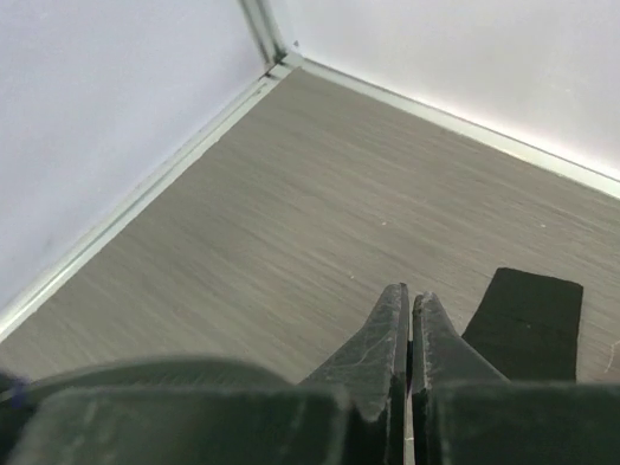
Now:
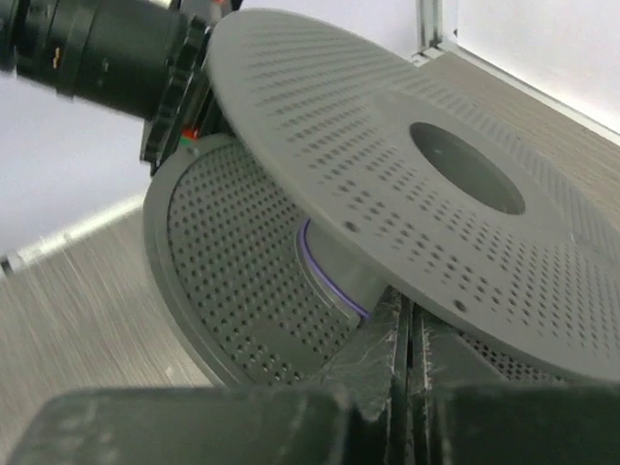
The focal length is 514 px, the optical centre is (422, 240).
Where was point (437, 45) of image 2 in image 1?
[282, 60]
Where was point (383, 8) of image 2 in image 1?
[212, 38]
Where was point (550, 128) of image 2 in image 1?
[410, 136]
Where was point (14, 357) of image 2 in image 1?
out of view
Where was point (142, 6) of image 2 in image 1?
moved
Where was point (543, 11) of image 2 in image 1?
[373, 17]
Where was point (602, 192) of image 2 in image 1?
[470, 197]
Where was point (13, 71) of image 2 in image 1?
moved
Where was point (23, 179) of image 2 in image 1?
out of view
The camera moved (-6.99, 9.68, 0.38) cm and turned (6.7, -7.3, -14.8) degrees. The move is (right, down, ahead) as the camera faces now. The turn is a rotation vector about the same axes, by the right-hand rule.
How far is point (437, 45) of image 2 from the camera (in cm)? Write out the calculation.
Match in image 1: (282, 60)
Lens distortion: small
With the camera's turn undone = (282, 60) rotated by (-6.7, 7.3, 14.8) degrees = (393, 108)
Disparity in y = 108 - 45 = 63 px
Pixels from centre = 108 - 240 = -132 px
Depth = (focal length * move down - pixels from centre * move ahead) / disparity = (514 * 9.68 - (-132) * 0.38) / 63 = (4975.52 - (-50.16)) / 63 = 5025.68 / 63 = 79.8 cm
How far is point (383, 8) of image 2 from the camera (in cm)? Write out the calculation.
Match in image 1: (212, 38)
Lens distortion: small
With the camera's turn undone = (212, 38) rotated by (-6.7, 7.3, 14.8) degrees = (337, 75)
Disparity in y = 75 - 8 = 67 px
Pixels from centre = 75 - 240 = -165 px
Depth = (focal length * move down - pixels from centre * move ahead) / disparity = (514 * 9.68 - (-165) * 0.38) / 67 = (4975.52 - (-62.7)) / 67 = 5038.22 / 67 = 75.2 cm
